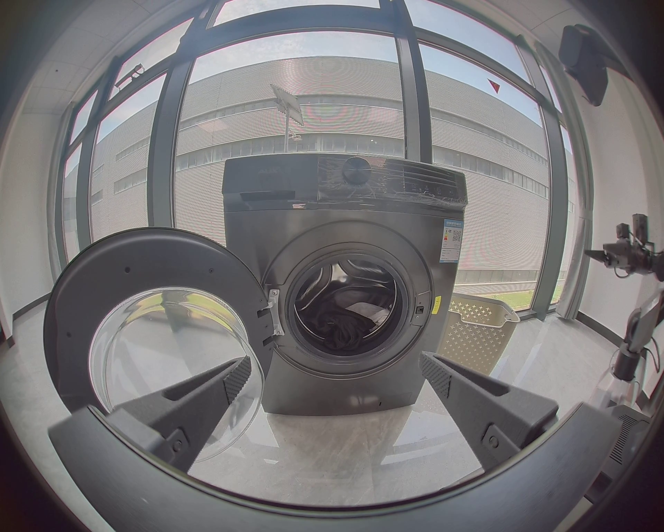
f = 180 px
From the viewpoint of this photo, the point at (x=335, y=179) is 35.5 cm away.
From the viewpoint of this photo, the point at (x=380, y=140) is 84.5 cm away.
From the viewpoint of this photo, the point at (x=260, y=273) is 41.1 cm away.
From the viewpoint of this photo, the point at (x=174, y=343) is 20.7 cm away.
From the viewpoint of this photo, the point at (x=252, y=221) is 37.5 cm away.
